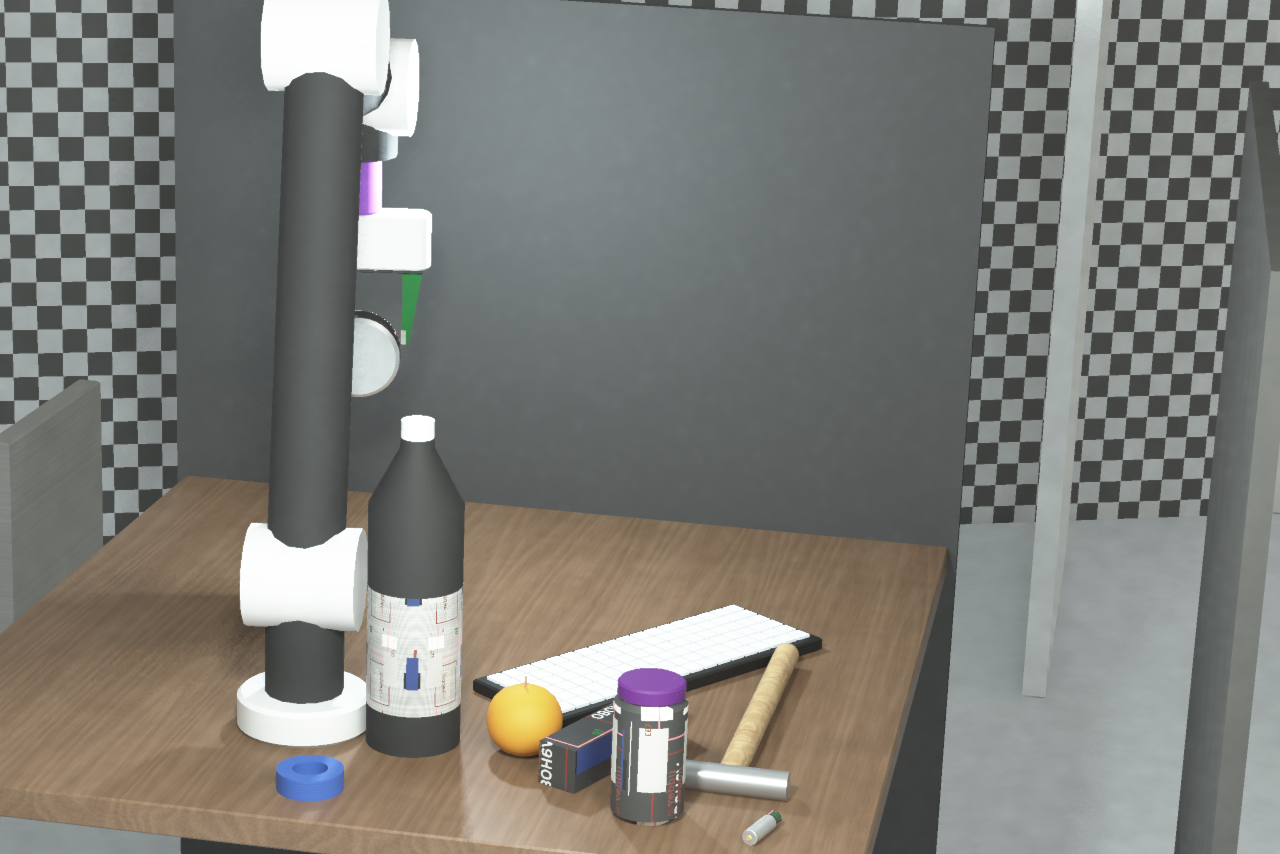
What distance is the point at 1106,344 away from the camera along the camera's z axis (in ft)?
17.252

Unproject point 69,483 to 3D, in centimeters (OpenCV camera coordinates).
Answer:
(-85.7, 8.5, 427.0)

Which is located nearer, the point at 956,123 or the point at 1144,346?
the point at 956,123

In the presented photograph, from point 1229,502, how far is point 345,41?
0.906 metres

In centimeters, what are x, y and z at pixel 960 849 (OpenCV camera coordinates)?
(44.1, 58.1, 391.0)

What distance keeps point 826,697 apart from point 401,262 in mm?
612

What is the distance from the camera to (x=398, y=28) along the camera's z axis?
3216 millimetres

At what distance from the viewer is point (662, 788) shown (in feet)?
8.127

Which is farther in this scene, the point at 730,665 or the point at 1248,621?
the point at 730,665

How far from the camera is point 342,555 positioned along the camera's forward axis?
8.534 ft

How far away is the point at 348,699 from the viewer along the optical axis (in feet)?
8.709

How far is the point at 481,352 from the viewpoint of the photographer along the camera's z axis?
3.302 m

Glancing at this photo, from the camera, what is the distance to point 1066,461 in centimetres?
446.9

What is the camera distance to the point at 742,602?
10.024 feet

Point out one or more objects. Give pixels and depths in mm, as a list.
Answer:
- jar (649, 746): 2463 mm
- battery (761, 827): 2466 mm

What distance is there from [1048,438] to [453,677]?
6.283 ft

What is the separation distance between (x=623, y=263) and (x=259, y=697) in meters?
0.809

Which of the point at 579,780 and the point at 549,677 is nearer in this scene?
the point at 579,780
